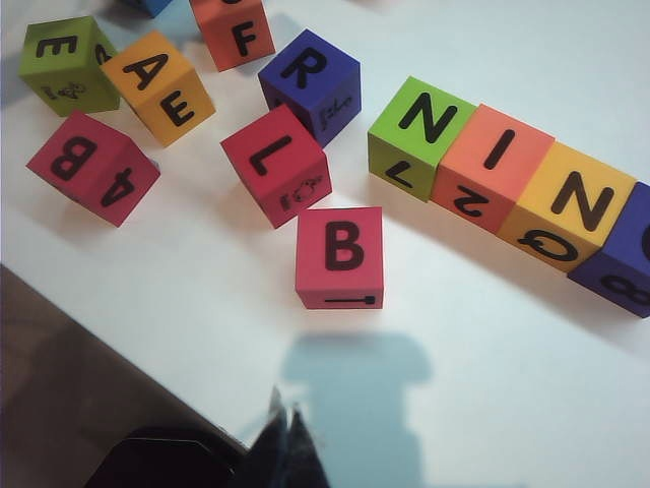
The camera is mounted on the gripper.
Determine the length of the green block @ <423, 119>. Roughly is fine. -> approximately 7 cm
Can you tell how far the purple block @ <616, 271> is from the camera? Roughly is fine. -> approximately 26 cm
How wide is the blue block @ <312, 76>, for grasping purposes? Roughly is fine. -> approximately 7 cm
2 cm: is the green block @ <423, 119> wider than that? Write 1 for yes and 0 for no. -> 1
